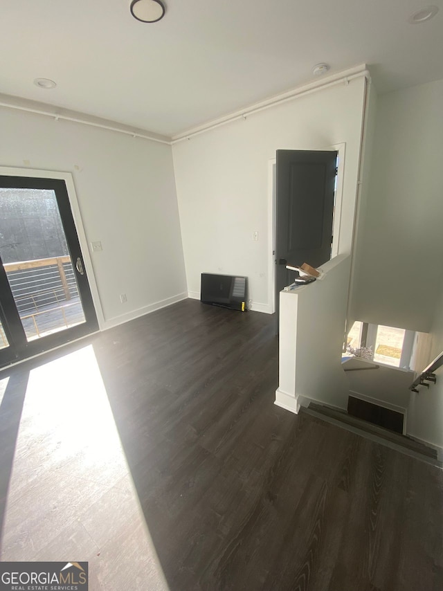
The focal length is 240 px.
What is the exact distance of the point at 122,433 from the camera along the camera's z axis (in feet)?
5.75

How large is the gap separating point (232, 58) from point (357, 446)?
3.09m

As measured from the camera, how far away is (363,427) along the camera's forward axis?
1.77 m

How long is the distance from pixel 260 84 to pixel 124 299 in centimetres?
320

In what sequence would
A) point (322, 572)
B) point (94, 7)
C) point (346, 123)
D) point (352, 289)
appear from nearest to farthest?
point (322, 572), point (94, 7), point (346, 123), point (352, 289)

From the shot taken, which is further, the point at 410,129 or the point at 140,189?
the point at 140,189

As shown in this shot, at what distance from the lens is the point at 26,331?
2.82 m

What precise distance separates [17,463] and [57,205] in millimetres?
2612

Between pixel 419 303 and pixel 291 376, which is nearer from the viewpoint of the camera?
pixel 291 376

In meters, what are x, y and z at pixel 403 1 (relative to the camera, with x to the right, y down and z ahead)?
(1.15, -1.86, 1.49)

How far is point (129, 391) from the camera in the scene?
219 cm

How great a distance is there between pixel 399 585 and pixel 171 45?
131 inches

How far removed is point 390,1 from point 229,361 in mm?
2930

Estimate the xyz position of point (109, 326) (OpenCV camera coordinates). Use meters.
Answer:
(-1.66, 0.47, 3.52)

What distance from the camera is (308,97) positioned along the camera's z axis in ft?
8.66

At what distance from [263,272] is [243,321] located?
81 cm

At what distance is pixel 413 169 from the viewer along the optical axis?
285 centimetres

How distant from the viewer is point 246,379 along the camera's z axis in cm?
223

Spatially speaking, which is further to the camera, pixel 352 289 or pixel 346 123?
pixel 352 289

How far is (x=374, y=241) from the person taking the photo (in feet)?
10.7

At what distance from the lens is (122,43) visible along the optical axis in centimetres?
173

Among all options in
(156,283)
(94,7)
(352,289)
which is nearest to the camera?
(94,7)

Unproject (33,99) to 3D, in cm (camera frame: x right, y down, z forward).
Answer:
(-195, -204, 245)
